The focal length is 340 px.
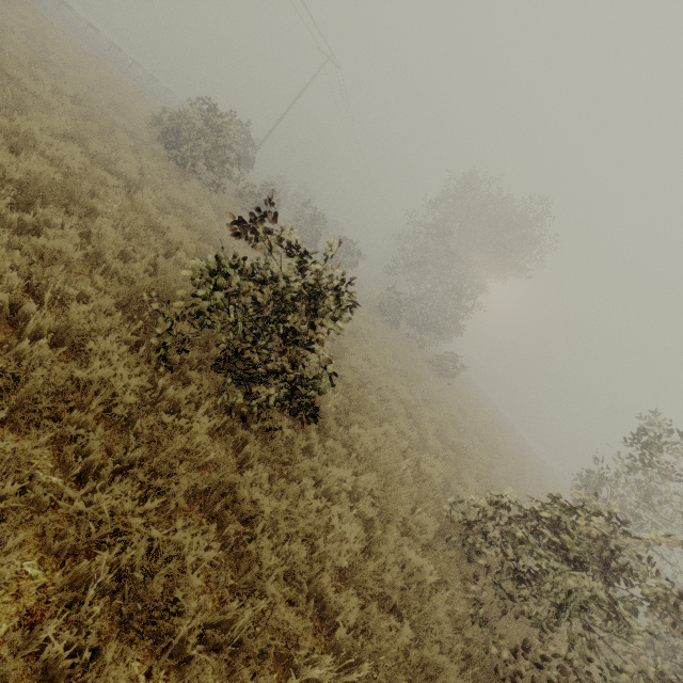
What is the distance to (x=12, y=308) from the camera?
391 centimetres

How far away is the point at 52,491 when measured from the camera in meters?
2.88

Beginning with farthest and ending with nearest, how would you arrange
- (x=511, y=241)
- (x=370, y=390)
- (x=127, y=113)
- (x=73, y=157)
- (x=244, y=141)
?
(x=511, y=241), (x=244, y=141), (x=127, y=113), (x=370, y=390), (x=73, y=157)

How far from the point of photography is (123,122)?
1241 cm

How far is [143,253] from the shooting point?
21.8ft

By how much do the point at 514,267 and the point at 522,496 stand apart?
658 inches

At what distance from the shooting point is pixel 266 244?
453 centimetres

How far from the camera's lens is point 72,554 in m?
2.76

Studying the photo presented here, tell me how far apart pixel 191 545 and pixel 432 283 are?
1043 inches

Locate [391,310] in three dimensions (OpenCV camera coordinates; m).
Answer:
(3.84, -2.43, 26.41)

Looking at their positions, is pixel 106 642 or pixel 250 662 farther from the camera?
pixel 250 662

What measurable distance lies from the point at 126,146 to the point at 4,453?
38.1 feet

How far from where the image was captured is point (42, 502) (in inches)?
109

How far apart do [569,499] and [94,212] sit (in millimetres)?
32465

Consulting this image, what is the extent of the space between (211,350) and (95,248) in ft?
8.47

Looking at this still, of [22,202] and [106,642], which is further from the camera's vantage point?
[22,202]

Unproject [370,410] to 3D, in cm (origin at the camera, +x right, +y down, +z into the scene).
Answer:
(79, 186, 924)

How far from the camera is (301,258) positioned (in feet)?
14.3

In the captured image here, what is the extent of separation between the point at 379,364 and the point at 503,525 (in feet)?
24.7

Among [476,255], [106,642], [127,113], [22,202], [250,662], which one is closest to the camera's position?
[106,642]

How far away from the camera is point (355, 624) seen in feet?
12.9

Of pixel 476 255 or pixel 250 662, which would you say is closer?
pixel 250 662
